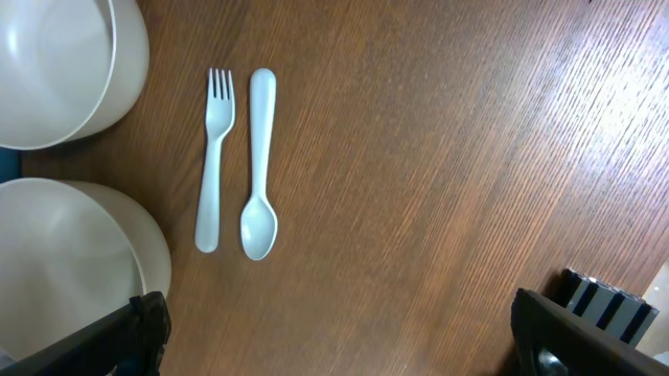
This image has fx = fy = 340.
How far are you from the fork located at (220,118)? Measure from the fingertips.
23.6 centimetres.
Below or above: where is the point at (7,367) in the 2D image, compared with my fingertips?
Below.
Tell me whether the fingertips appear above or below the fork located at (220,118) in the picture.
Below.
